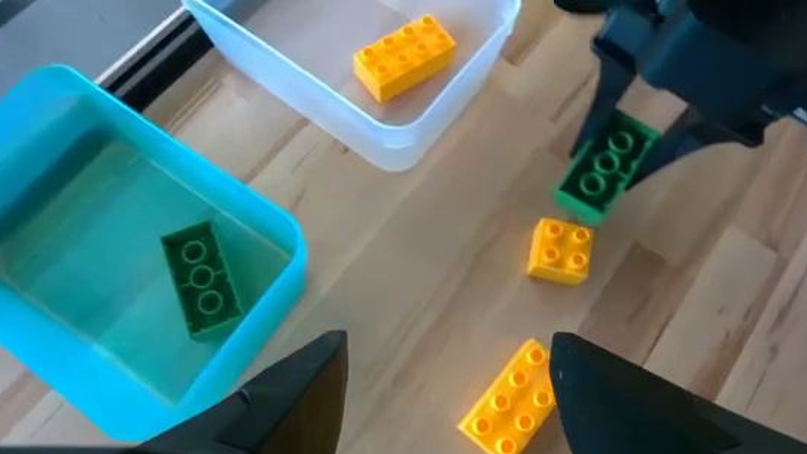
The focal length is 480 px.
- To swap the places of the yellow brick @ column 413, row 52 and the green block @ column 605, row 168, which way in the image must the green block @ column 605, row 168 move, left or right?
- left
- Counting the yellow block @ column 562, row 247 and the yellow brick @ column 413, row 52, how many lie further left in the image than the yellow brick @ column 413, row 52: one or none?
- none
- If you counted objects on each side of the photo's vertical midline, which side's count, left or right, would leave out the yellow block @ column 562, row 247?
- left
